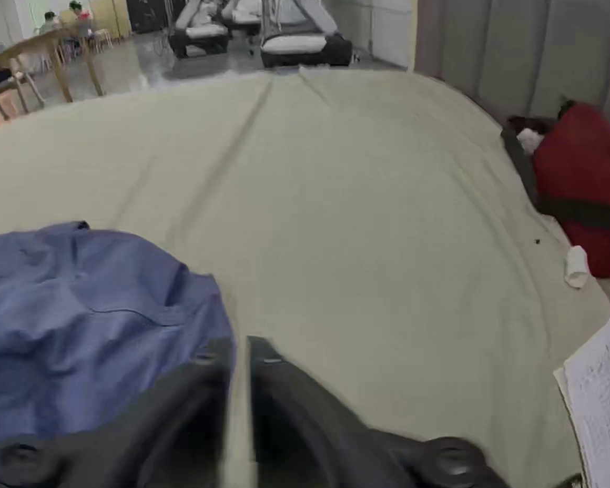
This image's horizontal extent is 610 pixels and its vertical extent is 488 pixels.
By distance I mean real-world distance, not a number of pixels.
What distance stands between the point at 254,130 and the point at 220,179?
151 mm

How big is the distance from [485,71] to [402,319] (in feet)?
2.032

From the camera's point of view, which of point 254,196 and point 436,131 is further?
point 436,131

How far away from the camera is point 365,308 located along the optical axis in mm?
248

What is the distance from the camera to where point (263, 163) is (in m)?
0.394

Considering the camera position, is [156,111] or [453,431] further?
[156,111]

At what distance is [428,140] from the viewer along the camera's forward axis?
18.28 inches

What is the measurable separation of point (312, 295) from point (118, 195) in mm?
280

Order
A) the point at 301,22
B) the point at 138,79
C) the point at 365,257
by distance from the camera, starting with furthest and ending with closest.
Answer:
the point at 301,22 → the point at 138,79 → the point at 365,257

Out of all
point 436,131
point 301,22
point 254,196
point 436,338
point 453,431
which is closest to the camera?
point 453,431

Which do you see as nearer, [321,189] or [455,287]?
[455,287]

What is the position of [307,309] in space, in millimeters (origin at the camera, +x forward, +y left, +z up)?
(243, -3, -54)

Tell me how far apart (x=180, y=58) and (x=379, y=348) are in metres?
3.666

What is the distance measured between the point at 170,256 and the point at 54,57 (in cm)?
179.0

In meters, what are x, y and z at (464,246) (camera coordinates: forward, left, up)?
(0.301, -0.174, -0.006)

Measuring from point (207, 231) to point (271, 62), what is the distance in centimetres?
212.5

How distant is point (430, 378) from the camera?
0.207 meters

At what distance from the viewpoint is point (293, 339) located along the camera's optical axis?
22.3 cm

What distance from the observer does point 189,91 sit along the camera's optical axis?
0.642 m

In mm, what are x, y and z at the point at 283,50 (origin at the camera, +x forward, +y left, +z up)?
(1848, 99, 1385)

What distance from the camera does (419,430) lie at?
0.180 metres

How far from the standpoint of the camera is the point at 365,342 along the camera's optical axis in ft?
0.742

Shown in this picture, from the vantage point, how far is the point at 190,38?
8.561 ft
